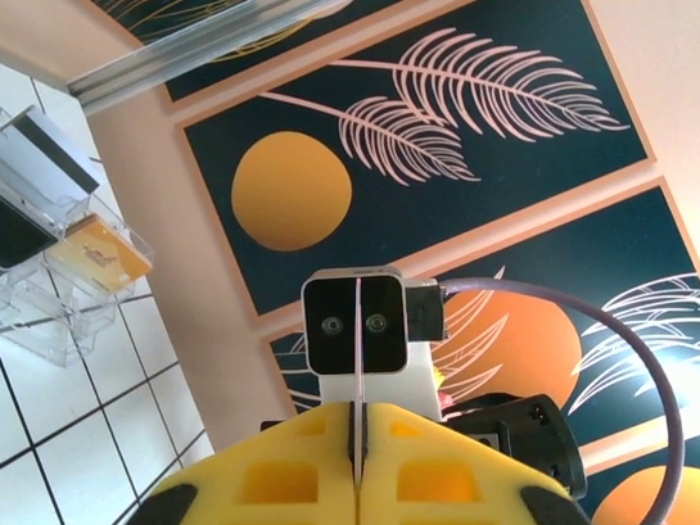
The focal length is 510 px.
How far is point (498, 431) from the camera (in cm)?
21.4
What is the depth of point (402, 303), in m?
0.200
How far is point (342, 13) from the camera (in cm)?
75.5
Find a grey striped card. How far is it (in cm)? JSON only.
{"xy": [35, 159], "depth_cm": 39.8}
